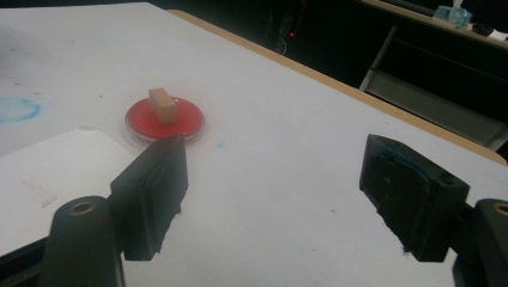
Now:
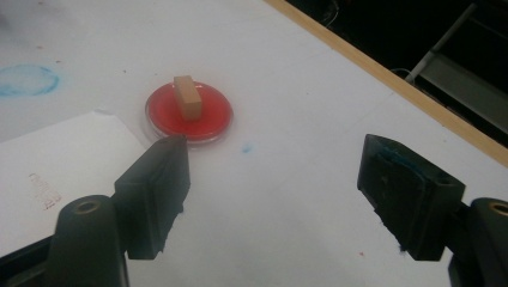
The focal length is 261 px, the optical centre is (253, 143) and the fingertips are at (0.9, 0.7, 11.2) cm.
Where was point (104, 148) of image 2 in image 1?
[92, 157]
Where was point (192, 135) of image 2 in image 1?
[171, 135]
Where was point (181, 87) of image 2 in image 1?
[156, 96]
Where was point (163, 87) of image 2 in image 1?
[139, 102]
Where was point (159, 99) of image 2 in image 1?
[137, 112]
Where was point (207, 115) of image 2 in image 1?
[182, 119]
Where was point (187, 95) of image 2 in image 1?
[163, 101]
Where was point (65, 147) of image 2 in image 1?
[54, 159]
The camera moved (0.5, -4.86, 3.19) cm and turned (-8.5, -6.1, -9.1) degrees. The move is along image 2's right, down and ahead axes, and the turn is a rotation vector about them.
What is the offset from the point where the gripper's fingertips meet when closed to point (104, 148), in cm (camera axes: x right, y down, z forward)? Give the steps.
Same point in image 1: (92, 157)
Lens distortion: small
Without the rotation = (92, 157) rotated by (8.5, 6.1, 9.1) degrees = (130, 96)
Shift in y = 96 - 148 = -52 px
Pixels from centre = 96 - 143 = -47 px
Depth = (focal length * move down - pixels from centre * move ahead) / shift = (261 * (-4.86) - (-47) * 3.19) / (-52) = (-1268.46 - (-149.93)) / (-52) = -1118.53 / (-52) = 21.5 cm
Right of the camera = (x - centre x) * depth / focal length = (104 - 253) * 21.5 / 261 = -12.3 cm
Down from the camera = (y - centre y) * depth / focal length = (148 - 143) * 21.5 / 261 = 0.4 cm
From the fingertips = (right, down, depth) - fingertips = (-12.3, 0.4, 21.5) - (0.9, 0.7, 11.2) = (-13.2, -0.3, 10.3) cm
Between the fingers? no
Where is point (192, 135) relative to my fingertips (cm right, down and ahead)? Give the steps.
Same point in image 1: (171, 135)
Lens distortion: small
Without the rotation = (171, 135) rotated by (8.5, 6.1, 9.1) degrees = (205, 86)
Shift in y = 86 - 135 = -49 px
Pixels from centre = 86 - 143 = -57 px
Depth = (focal length * move down - pixels from centre * move ahead) / shift = (261 * (-4.86) - (-57) * 3.19) / (-49) = (-1268.46 - (-181.83)) / (-49) = -1086.63 / (-49) = 22.2 cm
Right of the camera = (x - centre x) * depth / focal length = (192 - 253) * 22.2 / 261 = -5.2 cm
Down from the camera = (y - centre y) * depth / focal length = (135 - 143) * 22.2 / 261 = -0.7 cm
From the fingertips = (right, down, depth) - fingertips = (-5.2, -0.7, 22.2) - (0.9, 0.7, 11.2) = (-6.1, -1.4, 11.0) cm
Between the fingers? no
